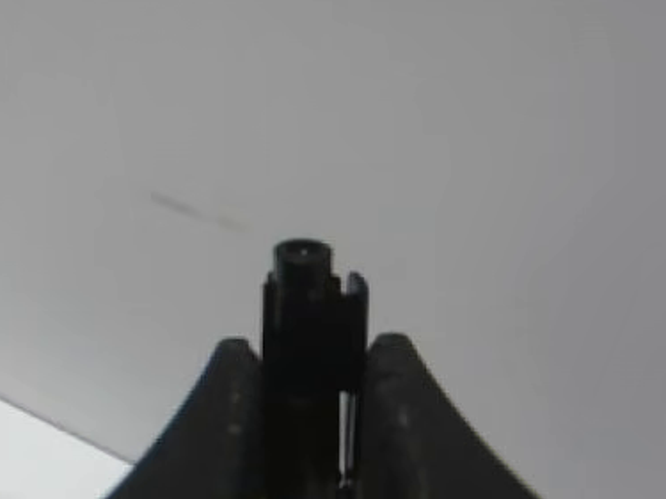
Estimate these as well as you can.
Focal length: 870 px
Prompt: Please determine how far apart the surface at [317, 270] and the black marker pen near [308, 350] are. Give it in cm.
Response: 1.0 cm

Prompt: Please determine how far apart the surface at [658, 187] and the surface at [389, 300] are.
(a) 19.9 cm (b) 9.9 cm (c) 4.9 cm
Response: (b)

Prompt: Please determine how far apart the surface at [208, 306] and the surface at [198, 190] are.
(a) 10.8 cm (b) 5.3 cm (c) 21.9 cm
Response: (b)

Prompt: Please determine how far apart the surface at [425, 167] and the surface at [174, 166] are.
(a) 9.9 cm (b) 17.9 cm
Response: (a)

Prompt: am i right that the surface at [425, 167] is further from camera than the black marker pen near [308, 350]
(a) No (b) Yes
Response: (b)

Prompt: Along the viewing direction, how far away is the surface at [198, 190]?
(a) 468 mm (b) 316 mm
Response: (b)

